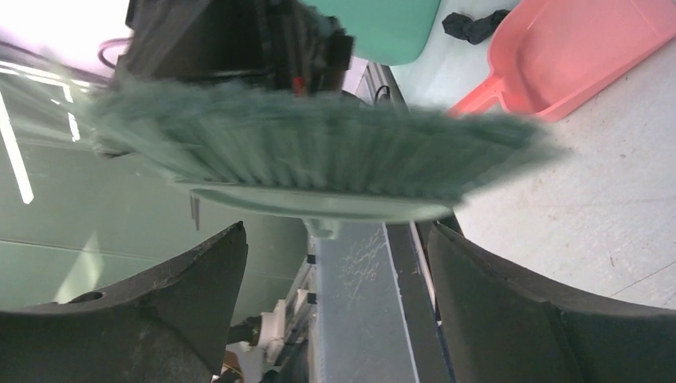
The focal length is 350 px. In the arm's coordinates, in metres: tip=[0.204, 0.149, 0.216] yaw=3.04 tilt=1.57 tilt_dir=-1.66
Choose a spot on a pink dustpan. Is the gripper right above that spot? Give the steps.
Pink dustpan: pixel (569, 43)
Spot straight below the gripper: (654, 296)
Gap right in the image ≈ 0.048 m (as if seen from straight overhead; perspective puts the point's pixel left of the landing spot)
Gap up in the image ≈ 0.215 m
Image right, in the arm's axes = (cos(yaw), sin(yaw)) = (cos(3.04), sin(3.04)) = (-0.995, 0.101)
Image up, in the arm's axes = (-sin(yaw), cos(yaw)) = (-0.101, -0.995)
Move = gap right * image right + gap up * image up = 0.048 * (-0.995, 0.101) + 0.215 * (-0.101, -0.995) = (-0.069, -0.209) m
New position = tip + move = (0.204, 0.149) + (-0.069, -0.209) = (0.135, -0.060) m
Length of the move = sqrt((-0.069)^2 + (-0.209)^2) = 0.220 m
Lined up (within 0.02 m)? 0.220 >= 0.02, so no
